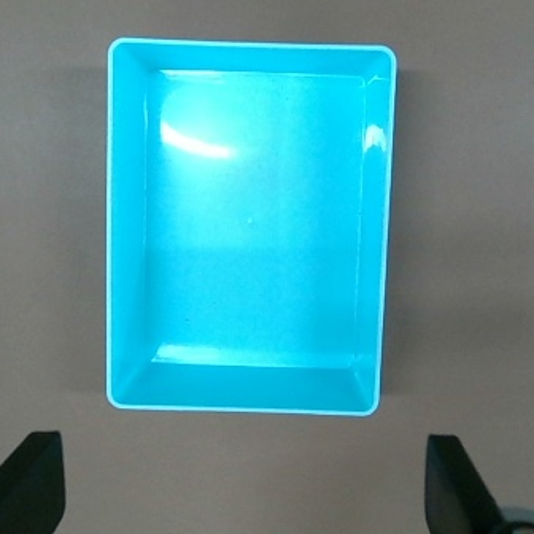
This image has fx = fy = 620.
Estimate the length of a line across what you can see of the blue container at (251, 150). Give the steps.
True size: about 32.4 cm
Edge pixels: (240, 408), (252, 43)
Size in pixels = sqrt((252 - 240)^2 + (408 - 43)^2) = 365 px
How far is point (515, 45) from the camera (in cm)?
61.2
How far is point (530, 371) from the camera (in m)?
0.65
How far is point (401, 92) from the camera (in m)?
0.62
